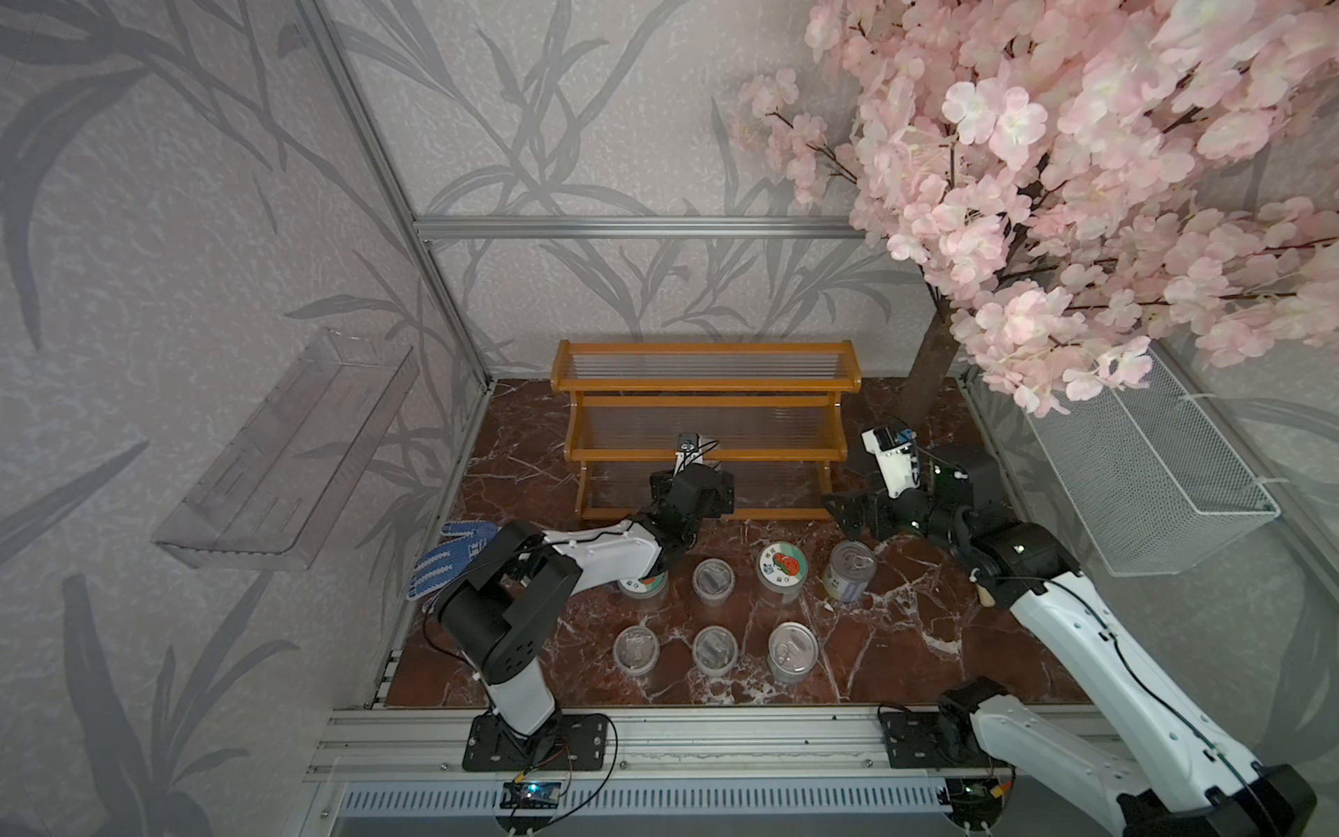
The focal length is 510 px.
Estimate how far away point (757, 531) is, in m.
0.978
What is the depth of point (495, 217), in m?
0.956
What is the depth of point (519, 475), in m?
1.059
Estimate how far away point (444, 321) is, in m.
1.104
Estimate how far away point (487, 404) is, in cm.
120.9
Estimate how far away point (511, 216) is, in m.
0.959
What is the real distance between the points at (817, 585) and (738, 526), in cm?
17.6
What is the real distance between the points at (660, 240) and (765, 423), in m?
0.453
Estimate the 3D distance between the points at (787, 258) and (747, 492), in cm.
48.2
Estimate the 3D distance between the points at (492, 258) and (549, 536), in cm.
72.2
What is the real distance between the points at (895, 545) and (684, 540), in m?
0.457
